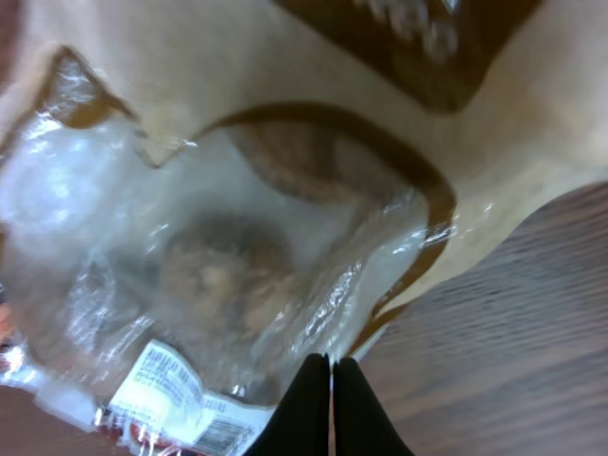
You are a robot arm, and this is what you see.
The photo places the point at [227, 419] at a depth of 15 centimeters.
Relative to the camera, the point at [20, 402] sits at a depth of 20 centimeters.
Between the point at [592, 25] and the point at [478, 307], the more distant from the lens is the point at [478, 307].
